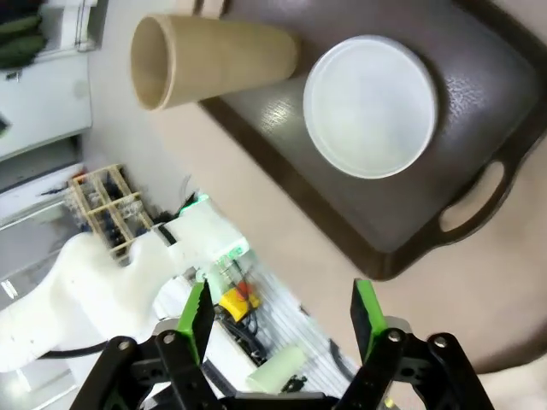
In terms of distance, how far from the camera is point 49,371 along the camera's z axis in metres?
2.51

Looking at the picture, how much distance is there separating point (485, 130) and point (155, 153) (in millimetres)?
2584

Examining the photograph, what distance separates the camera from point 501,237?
0.778ft

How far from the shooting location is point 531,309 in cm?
22.8

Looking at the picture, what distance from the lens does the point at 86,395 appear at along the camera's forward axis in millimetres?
70

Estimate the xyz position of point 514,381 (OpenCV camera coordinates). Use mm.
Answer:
(265, 190, 235)

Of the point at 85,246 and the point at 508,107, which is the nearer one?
the point at 508,107

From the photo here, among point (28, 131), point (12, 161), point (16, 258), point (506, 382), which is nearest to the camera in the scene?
point (506, 382)

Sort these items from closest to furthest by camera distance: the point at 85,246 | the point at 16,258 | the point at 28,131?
the point at 85,246
the point at 16,258
the point at 28,131

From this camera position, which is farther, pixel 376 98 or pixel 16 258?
pixel 16 258

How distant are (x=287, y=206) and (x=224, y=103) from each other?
16.9 cm

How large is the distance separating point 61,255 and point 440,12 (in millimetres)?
699

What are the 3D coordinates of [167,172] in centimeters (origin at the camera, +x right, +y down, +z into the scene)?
(-88.9, -31.5, 240.7)

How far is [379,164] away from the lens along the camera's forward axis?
250mm

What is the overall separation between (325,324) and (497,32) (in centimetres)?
42.8

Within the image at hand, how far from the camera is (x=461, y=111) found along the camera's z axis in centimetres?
22.4

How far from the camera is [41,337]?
42.5 centimetres

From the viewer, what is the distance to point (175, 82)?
208 mm

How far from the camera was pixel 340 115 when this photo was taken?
26.5 centimetres

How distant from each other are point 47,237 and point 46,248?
0.384 feet

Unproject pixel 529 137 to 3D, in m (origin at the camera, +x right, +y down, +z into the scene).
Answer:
(0.195, -0.058, 0.178)

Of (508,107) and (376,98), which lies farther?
(376,98)

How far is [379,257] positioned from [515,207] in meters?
0.16
